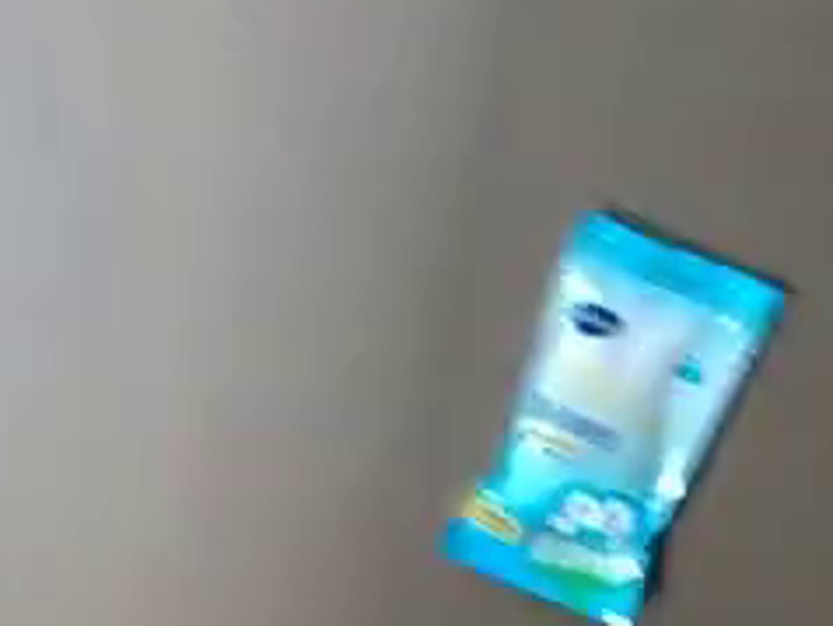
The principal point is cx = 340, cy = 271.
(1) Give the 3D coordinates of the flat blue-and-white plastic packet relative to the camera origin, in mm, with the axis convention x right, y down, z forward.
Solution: (126, 69, 614)
